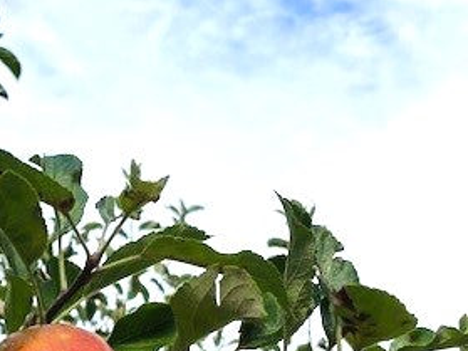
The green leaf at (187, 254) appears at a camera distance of 793 millimetres.
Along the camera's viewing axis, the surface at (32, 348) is 797 millimetres out.
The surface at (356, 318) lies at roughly 811 millimetres from the camera.
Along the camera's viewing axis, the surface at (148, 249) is 793 millimetres out.
